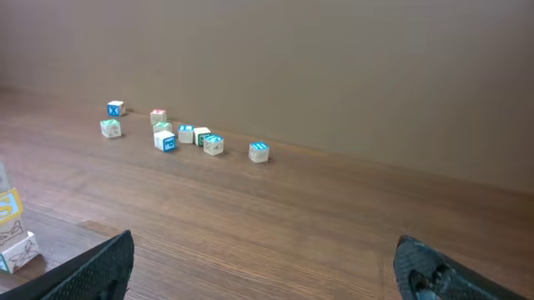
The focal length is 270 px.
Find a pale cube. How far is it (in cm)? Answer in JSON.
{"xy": [163, 137], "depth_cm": 53.9}
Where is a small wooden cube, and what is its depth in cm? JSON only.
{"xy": [110, 125], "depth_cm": 56.5}
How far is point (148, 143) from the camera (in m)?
0.56
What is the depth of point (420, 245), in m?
0.08
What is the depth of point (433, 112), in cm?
52.9
